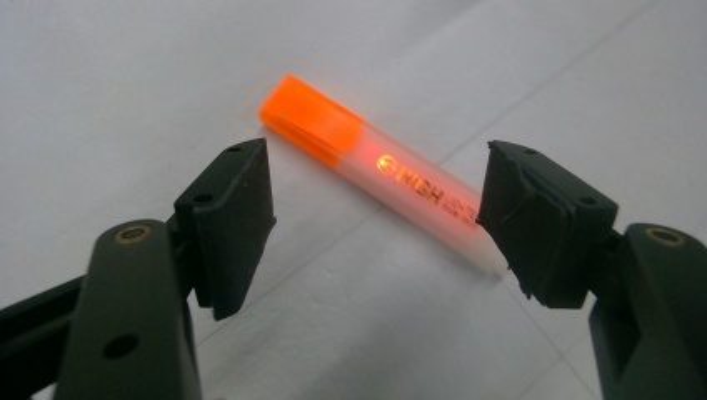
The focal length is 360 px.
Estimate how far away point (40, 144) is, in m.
0.150
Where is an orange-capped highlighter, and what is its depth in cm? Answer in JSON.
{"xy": [327, 130], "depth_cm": 14.5}
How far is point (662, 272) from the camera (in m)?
0.063
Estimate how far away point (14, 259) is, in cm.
14.0
